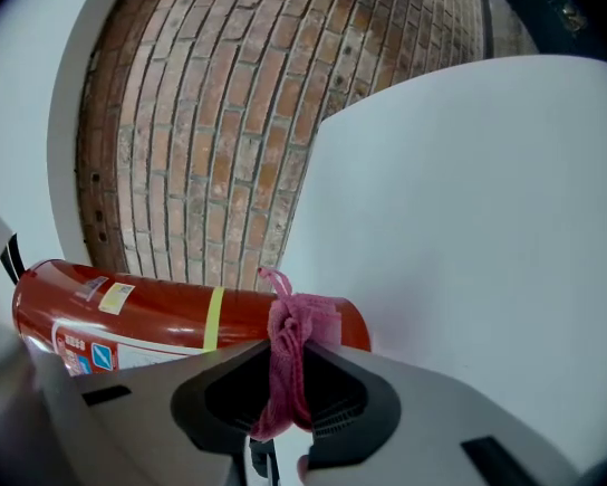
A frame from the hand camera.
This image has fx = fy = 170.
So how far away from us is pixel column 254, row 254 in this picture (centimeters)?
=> roughly 51.1 centimeters
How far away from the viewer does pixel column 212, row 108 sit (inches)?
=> roughly 12.6 inches
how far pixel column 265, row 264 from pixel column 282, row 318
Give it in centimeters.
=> roughly 44.7 centimeters
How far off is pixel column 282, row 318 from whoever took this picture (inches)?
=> roughly 4.0 inches
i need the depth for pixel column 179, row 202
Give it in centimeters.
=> roughly 39.1 centimeters
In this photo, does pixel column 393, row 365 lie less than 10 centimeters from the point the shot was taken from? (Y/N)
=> Y
